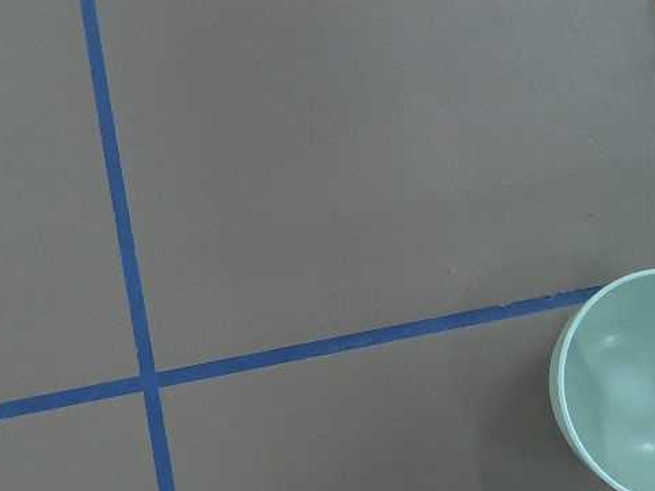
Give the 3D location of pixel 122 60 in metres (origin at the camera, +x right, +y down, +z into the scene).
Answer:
(-0.140, -0.126, 0.429)

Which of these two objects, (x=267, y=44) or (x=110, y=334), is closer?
(x=110, y=334)

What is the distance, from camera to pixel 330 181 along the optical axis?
1.400ft

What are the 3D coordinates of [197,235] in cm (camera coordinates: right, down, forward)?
(-8.6, -0.7, 41.2)

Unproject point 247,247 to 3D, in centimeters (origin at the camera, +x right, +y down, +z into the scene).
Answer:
(-5.3, 0.1, 41.3)

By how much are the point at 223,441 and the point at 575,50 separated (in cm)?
35.9

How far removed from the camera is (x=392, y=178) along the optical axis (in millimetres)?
431

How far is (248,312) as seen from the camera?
405 millimetres

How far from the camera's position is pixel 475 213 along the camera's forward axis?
1.415 ft

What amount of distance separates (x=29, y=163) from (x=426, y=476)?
329mm

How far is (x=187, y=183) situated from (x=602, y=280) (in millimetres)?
283

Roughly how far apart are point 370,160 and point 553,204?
12.6 cm

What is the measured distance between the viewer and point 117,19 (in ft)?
1.425

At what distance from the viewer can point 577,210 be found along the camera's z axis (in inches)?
17.25

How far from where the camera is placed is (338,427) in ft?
1.302

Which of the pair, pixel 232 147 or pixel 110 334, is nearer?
pixel 110 334

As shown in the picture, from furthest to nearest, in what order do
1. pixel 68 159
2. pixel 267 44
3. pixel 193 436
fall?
pixel 267 44 → pixel 68 159 → pixel 193 436

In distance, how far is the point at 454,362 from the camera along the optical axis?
0.411m

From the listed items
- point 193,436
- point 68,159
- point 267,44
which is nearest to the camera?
point 193,436

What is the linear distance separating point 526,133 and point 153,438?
1.049 feet

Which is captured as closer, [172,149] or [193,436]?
[193,436]

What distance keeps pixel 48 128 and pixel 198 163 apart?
0.340 ft

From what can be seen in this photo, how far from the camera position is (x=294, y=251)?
41.6 cm
